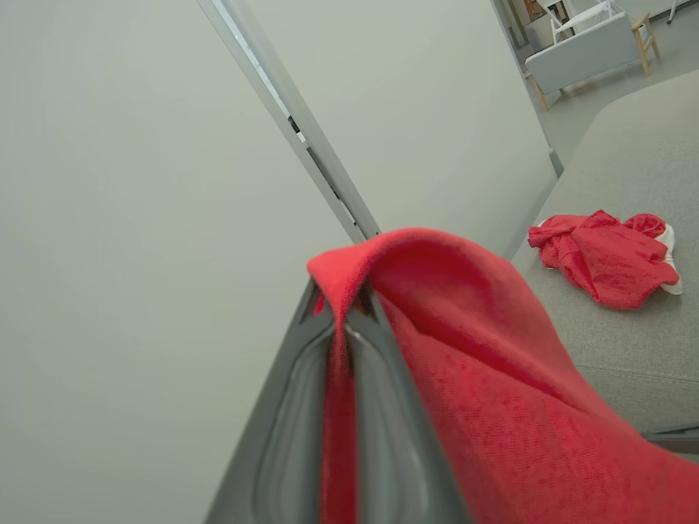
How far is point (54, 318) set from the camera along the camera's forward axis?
462 mm

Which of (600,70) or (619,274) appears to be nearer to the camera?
(619,274)

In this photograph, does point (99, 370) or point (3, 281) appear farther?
point (99, 370)

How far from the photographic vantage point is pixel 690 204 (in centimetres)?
55.0

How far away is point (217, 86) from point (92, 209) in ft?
1.01

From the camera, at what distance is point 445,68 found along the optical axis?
1.01 meters

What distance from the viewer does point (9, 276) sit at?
431mm

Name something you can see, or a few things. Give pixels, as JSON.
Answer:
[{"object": "red fabric", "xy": [480, 378]}]

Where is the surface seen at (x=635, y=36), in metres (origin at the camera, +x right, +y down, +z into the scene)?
(1.639, -1.297, 2.044)

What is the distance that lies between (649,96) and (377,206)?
0.84 meters

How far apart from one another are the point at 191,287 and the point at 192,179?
0.19 metres

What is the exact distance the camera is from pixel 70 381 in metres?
0.47

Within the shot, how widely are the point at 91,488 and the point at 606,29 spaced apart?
9.967ft

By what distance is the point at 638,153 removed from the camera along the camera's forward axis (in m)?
0.76

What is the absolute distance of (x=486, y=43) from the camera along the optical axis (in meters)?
1.14

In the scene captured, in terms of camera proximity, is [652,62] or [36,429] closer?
[36,429]

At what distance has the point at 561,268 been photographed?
564 mm

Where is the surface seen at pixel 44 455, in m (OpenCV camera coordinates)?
(-0.430, 0.274, 0.442)
